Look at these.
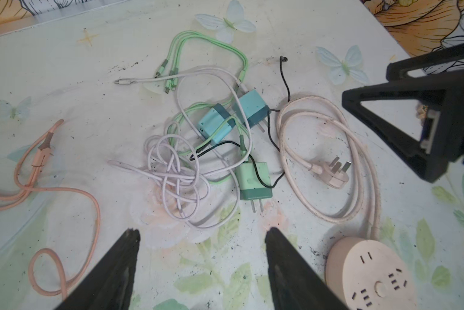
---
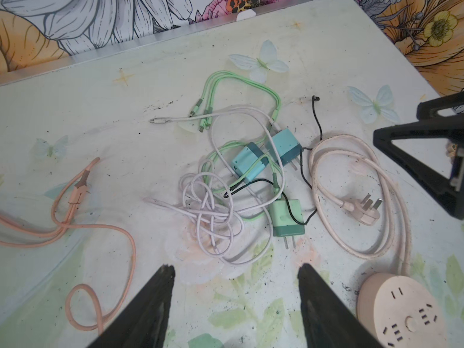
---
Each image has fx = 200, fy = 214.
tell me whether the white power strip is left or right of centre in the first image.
Right
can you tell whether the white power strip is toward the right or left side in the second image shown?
Right
